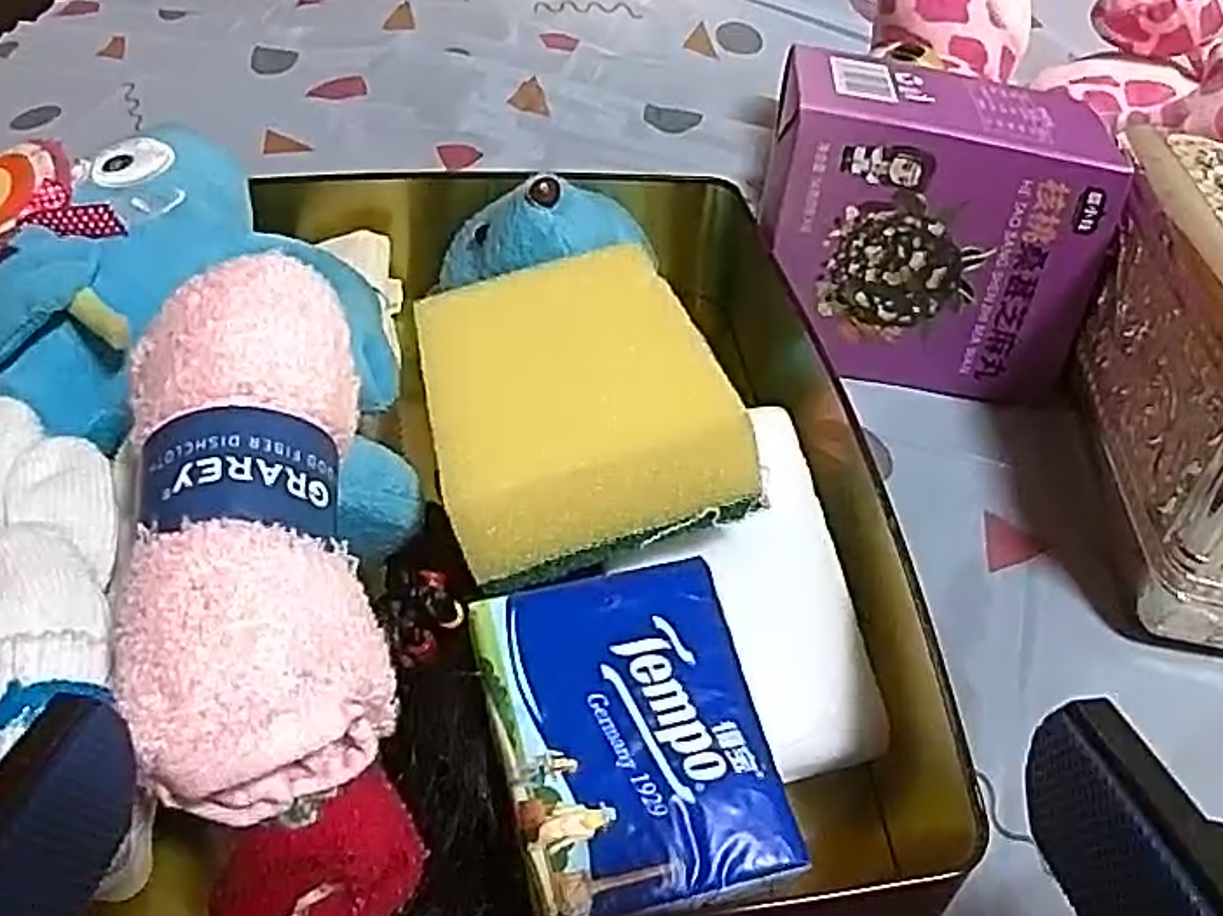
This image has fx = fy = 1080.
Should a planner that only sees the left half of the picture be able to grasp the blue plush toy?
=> yes
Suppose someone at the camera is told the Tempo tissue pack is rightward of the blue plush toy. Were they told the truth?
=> yes
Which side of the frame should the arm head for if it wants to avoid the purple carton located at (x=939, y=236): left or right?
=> left
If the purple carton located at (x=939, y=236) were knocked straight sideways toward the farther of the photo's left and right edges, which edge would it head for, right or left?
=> left
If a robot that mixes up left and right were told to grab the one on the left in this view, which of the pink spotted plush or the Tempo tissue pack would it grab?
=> the pink spotted plush
